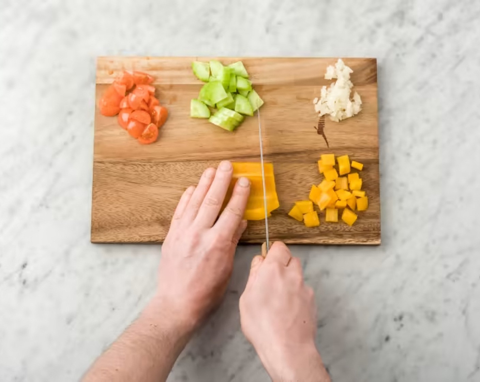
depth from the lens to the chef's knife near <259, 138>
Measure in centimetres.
109.0

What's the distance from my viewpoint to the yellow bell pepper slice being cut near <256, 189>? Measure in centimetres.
108.8

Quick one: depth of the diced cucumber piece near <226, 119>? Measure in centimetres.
109.3

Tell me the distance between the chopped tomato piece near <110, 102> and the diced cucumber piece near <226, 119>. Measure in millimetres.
170

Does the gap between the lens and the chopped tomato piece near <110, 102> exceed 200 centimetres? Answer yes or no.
No

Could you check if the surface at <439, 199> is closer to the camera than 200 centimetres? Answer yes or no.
Yes

